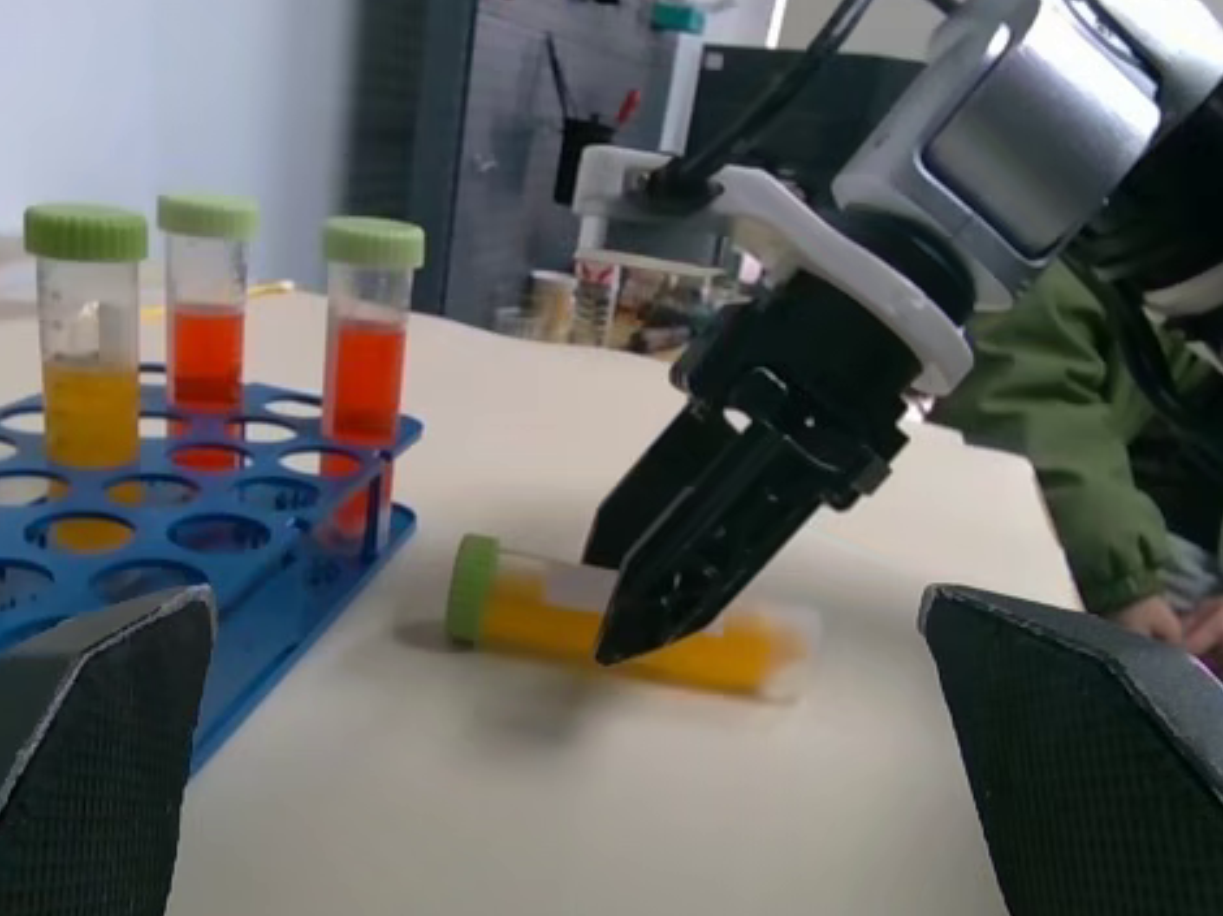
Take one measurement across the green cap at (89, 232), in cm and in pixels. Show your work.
True span ≈ 3.3 cm
Edge pixels: (24, 232), (147, 232)
Apparent span = 147 - 24 = 123 px
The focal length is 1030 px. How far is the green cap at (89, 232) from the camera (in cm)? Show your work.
Distance = focal length · true span / apparent span = 1030 · 3.3 / 123 = 27.6 cm
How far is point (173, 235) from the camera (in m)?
0.35
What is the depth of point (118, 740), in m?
0.08
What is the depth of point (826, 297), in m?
0.27
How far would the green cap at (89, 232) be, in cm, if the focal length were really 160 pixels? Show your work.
Distance = focal length · true span / apparent span = 160 · 3.3 / 123 = 4.3 cm
